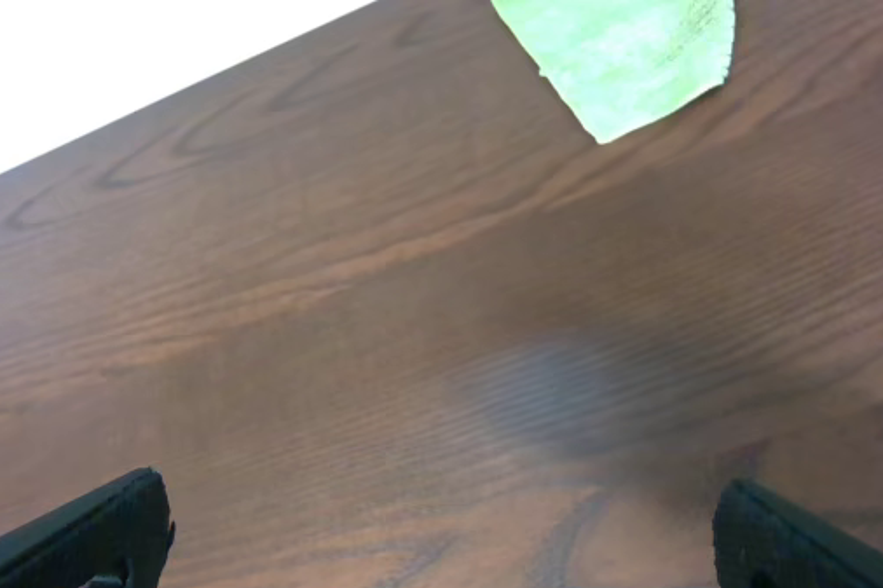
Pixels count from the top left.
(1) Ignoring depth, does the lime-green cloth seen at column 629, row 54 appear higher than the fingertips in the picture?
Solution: yes
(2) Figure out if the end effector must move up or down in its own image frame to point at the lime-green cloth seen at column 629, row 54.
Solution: up
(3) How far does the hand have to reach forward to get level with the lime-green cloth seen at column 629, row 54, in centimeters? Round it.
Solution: around 38 cm
